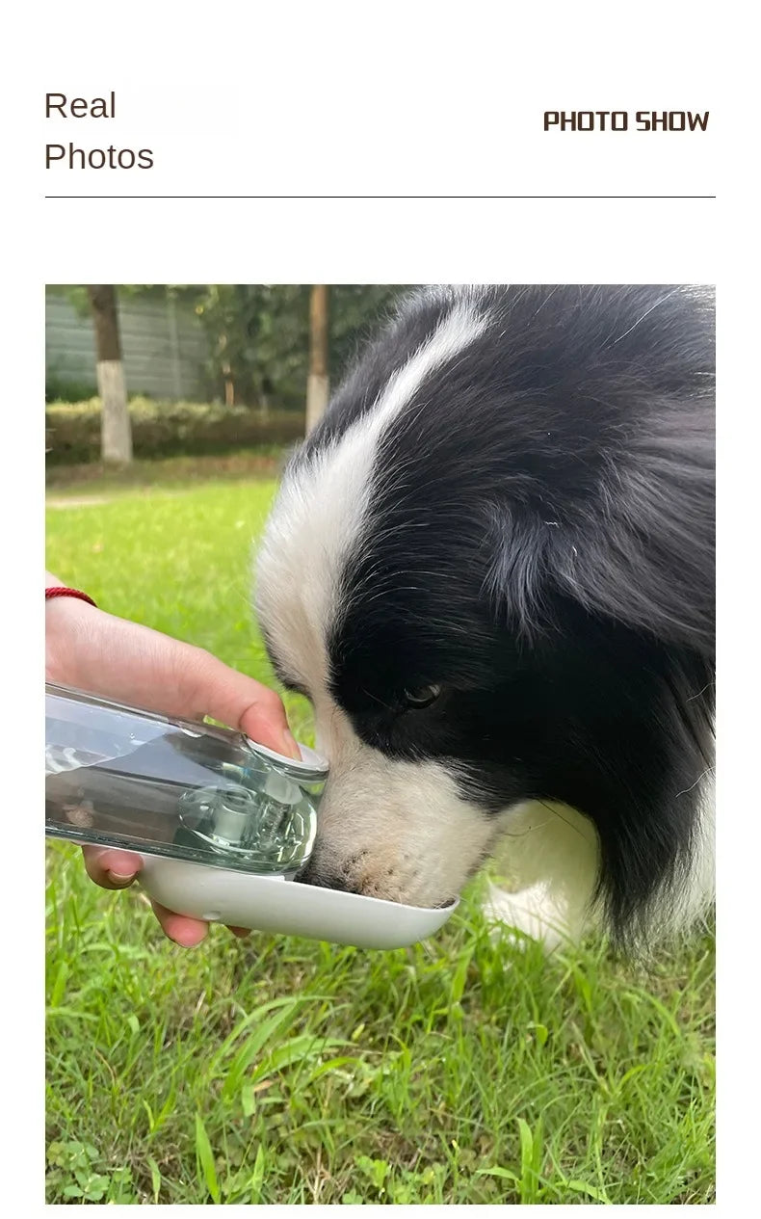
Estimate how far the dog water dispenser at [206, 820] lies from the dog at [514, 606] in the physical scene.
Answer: ~168 millimeters.
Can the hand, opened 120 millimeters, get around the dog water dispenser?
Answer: Yep.
